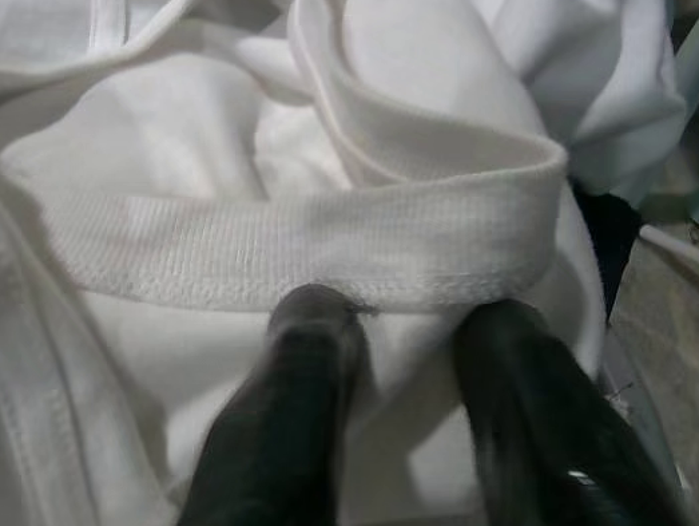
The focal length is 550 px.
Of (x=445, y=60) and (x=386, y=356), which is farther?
(x=445, y=60)

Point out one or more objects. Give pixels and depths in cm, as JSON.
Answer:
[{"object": "ribbed hem", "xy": [324, 244], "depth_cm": 9.9}]

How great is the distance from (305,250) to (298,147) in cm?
4.4

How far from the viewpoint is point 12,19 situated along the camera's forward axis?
158 mm

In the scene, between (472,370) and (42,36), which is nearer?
(472,370)

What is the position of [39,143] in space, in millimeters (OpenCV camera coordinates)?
(-75, -29, 135)

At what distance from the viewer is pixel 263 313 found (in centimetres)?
10.3

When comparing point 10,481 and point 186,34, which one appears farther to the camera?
point 186,34

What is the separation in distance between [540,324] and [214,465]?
52mm

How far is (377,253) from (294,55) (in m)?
0.071

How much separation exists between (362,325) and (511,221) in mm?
30

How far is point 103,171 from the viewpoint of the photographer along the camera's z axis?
0.131m

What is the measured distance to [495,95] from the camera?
0.111m

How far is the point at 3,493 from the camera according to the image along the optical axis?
0.102 m

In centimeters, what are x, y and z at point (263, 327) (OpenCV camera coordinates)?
(-1.6, 1.2, 10.3)

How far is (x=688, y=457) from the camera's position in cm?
73.8

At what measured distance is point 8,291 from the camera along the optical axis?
10.5 cm

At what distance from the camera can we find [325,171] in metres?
0.128
